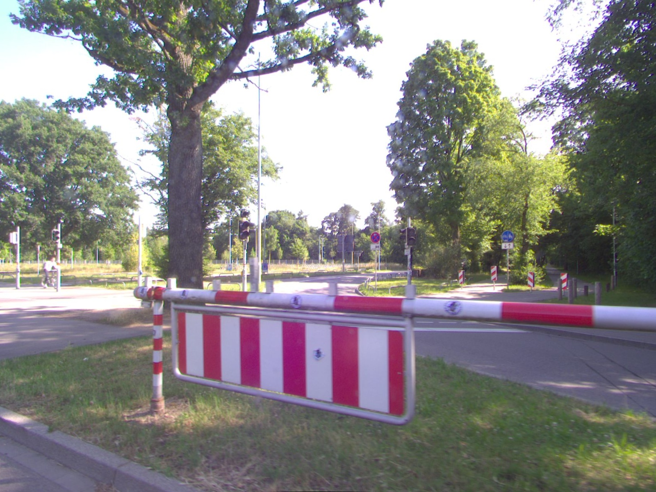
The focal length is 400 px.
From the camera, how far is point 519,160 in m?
23.1

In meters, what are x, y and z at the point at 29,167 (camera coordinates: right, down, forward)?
(-31.08, -7.91, 41.29)

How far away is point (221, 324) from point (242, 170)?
1993 cm

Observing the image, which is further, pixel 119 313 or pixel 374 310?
pixel 374 310

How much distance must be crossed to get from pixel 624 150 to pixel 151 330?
470 inches

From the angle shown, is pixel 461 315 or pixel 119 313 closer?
pixel 119 313

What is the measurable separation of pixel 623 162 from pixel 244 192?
22.7m

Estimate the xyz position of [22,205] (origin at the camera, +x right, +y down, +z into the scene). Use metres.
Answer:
(-32.52, -4.12, 42.13)

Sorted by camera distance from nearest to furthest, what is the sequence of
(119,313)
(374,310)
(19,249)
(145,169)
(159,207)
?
(119,313)
(374,310)
(159,207)
(145,169)
(19,249)

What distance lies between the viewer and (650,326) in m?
10.2

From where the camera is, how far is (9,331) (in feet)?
26.4

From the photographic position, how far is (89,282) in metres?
27.2

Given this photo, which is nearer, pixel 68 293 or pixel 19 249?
pixel 68 293

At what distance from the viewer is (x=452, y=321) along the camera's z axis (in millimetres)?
11938

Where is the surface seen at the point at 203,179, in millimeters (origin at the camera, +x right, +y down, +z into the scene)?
(-3317, -1693, 10657)

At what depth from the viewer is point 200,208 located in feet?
34.7

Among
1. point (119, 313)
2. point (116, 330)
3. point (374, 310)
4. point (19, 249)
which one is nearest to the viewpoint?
point (116, 330)

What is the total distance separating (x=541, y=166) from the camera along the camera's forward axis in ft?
74.4

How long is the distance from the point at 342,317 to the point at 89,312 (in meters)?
7.13

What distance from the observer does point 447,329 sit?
1020cm

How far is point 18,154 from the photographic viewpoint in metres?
41.3

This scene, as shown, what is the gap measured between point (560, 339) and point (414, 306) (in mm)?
6928

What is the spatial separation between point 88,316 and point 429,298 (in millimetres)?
14058
